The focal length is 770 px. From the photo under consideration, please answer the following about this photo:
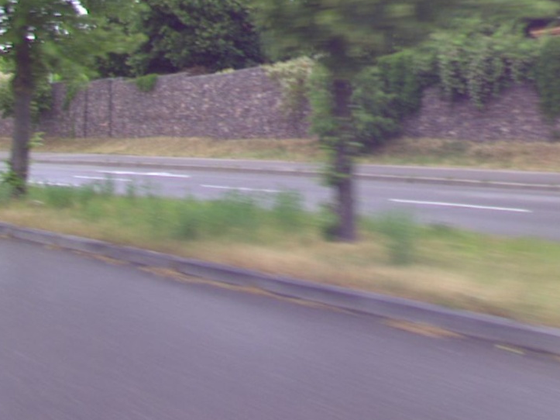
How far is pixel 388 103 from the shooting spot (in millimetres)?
25829

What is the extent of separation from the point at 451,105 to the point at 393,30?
18.1 m

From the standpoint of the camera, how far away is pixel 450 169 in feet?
71.0

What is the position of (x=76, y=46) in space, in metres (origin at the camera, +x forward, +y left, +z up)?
(13.67, 3.40, 2.71)

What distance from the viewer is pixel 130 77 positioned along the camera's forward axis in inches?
1760

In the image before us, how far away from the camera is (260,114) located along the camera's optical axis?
1252 inches

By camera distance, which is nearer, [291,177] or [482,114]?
[291,177]

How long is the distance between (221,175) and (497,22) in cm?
1658

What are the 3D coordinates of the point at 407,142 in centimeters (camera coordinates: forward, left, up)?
(2563, -426, 215)

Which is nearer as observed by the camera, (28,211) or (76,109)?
(28,211)

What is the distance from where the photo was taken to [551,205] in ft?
42.1

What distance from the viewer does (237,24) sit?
1476 inches

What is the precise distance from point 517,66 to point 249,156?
38.1ft

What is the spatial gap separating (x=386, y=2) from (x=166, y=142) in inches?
1174

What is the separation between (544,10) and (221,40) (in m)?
30.9

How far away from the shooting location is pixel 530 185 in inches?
627

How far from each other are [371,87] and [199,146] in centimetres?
986

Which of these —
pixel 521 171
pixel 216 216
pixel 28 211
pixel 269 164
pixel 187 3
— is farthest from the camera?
pixel 187 3

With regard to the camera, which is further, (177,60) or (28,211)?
(177,60)

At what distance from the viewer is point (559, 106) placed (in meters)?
21.2

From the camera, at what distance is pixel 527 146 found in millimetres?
21965

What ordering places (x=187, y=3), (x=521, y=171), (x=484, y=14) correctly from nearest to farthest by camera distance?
(x=484, y=14), (x=521, y=171), (x=187, y=3)

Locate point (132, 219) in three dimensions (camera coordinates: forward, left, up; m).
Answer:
(10.64, 1.87, -0.09)
